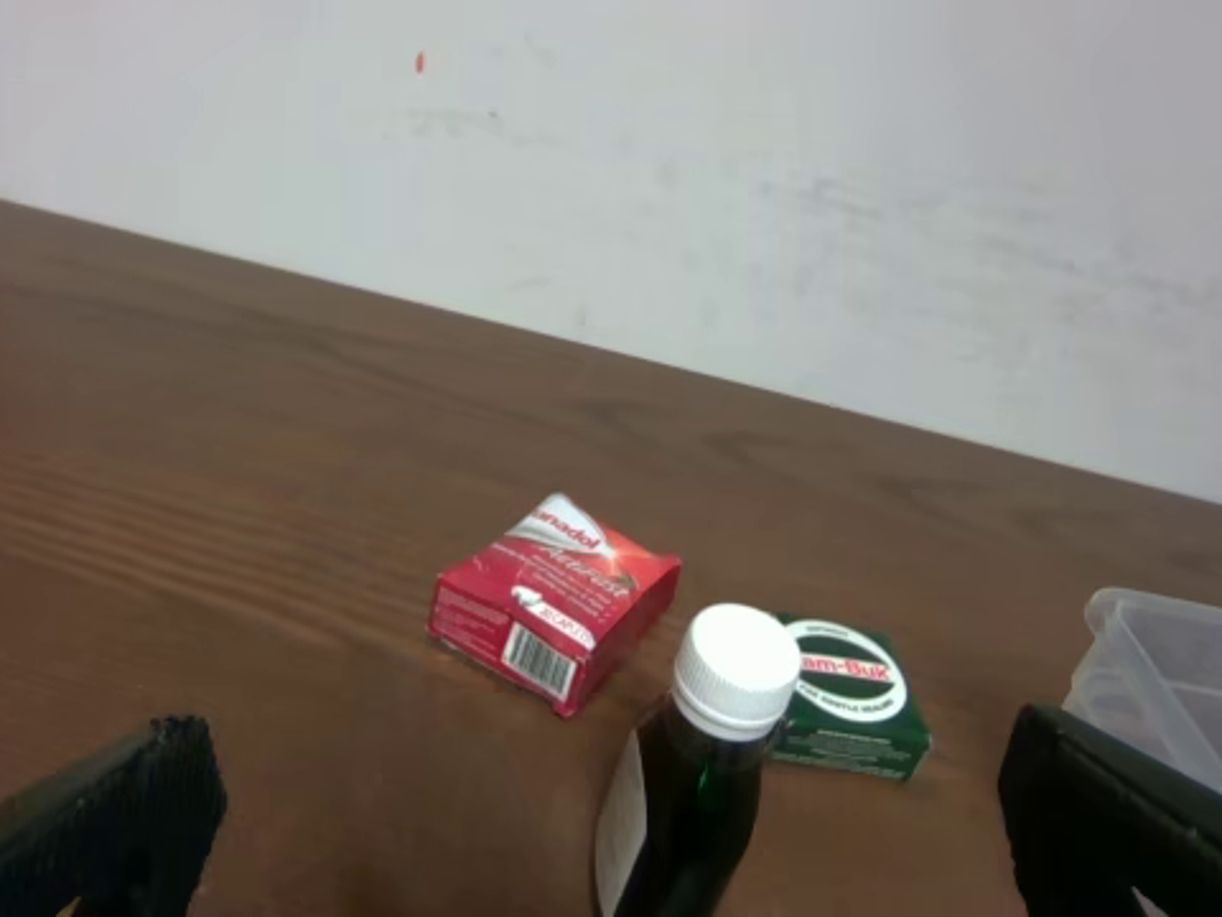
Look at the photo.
[request] How wide do my fingers need to spread to hold the white cap?
[reply] Approx. 2.9 cm.
[request] Is the red box's width bigger than 10 cm?
[reply] No.
[request] Which sits in front relative to the camera, the white cap or the red box?
[reply] The white cap.
